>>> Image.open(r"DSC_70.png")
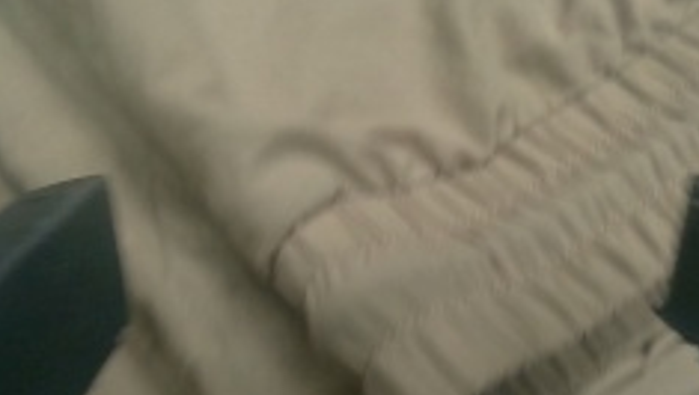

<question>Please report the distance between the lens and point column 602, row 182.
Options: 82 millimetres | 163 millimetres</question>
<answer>163 millimetres</answer>
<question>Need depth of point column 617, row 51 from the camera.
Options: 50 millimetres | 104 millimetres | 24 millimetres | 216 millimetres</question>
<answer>216 millimetres</answer>
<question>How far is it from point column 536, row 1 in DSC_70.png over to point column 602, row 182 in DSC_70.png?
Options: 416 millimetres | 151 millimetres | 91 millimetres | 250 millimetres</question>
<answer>91 millimetres</answer>
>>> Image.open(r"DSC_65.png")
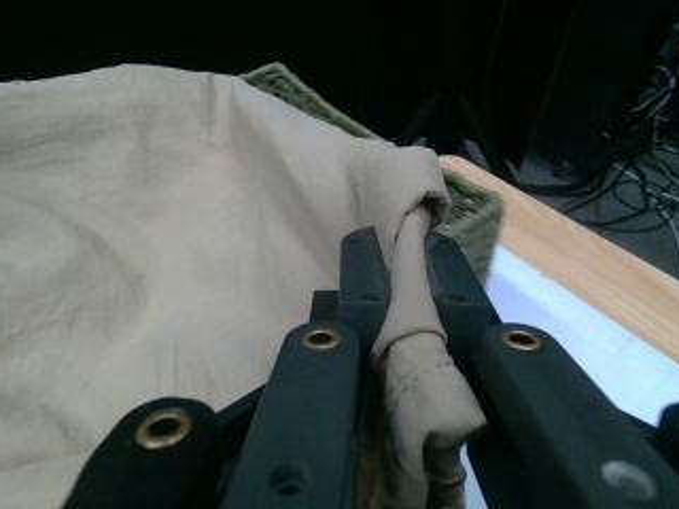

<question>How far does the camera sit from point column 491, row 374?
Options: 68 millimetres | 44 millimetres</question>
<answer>68 millimetres</answer>
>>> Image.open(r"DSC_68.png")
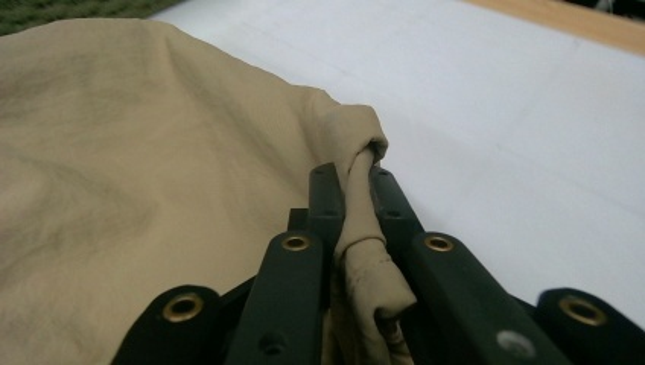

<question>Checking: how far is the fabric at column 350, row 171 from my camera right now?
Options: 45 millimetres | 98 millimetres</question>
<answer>98 millimetres</answer>
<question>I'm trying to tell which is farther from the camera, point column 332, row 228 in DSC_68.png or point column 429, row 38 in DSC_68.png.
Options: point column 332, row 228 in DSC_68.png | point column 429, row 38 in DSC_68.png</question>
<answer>point column 429, row 38 in DSC_68.png</answer>
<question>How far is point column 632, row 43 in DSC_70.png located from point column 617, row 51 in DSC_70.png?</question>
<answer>7 millimetres.</answer>
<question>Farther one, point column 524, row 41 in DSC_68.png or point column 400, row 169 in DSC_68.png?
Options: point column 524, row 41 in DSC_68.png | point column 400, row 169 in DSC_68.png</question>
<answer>point column 524, row 41 in DSC_68.png</answer>
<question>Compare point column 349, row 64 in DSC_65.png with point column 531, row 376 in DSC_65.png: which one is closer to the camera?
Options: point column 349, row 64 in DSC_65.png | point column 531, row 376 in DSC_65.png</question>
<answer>point column 531, row 376 in DSC_65.png</answer>
